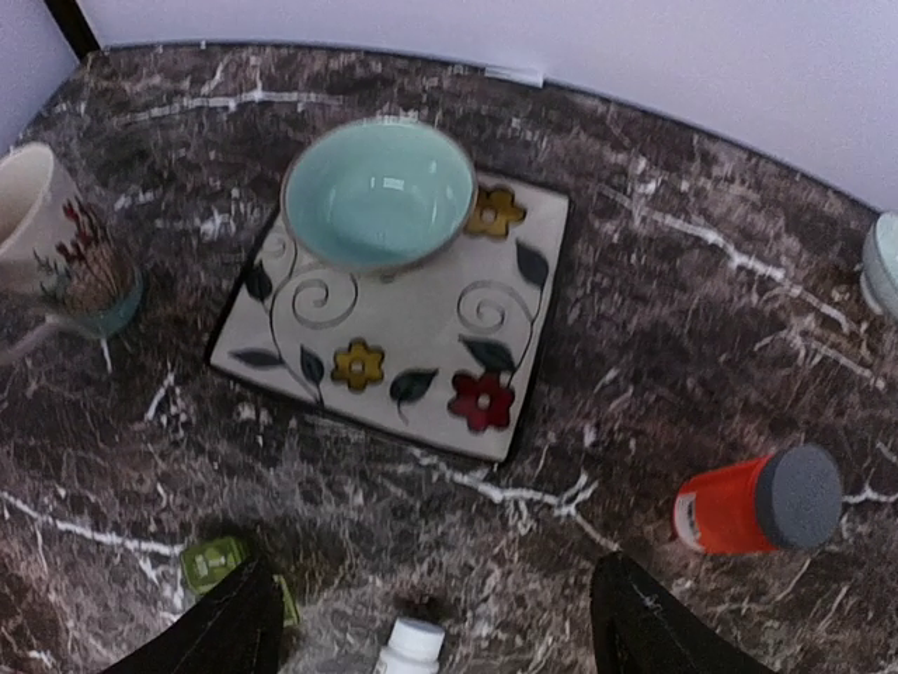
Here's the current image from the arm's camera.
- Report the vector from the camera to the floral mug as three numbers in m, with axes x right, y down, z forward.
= (-0.230, -0.048, 0.231)
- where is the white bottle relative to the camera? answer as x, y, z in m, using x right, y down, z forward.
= (-0.012, 0.164, 0.220)
